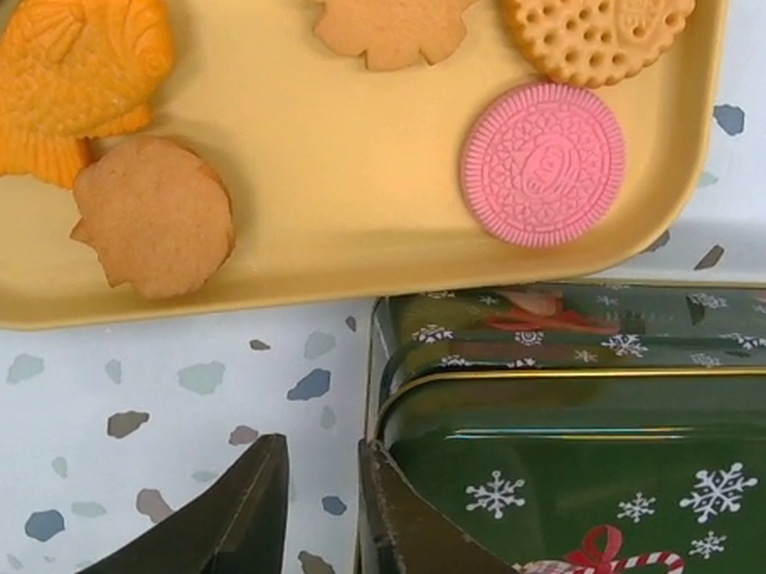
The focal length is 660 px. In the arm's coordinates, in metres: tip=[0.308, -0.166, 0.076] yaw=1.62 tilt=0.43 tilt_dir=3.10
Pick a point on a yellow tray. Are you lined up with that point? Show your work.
Yellow tray: pixel (313, 152)
Where the gripper would land: (320, 340)
Error right in the picture ≈ -0.001 m
Error up in the picture ≈ 0.058 m
Picture right, in the arm's axes = (cos(yaw), sin(yaw)) = (cos(1.62), sin(1.62)) = (-0.049, 0.999)
Picture up, in the arm's axes = (-sin(yaw), cos(yaw)) = (-0.999, -0.049)
Move = error right · picture right + error up · picture up = -0.001 · (-0.049, 0.999) + 0.058 · (-0.999, -0.049) = (-0.058, -0.004) m
Target = tip + move = (0.308, -0.166) + (-0.058, -0.004) = (0.250, -0.170) m
Distance to move = √((-0.058)² + (-0.004)²) = 0.058 m
Lined up (within 0.02 m)? 0.058 ≥ 0.02, so no
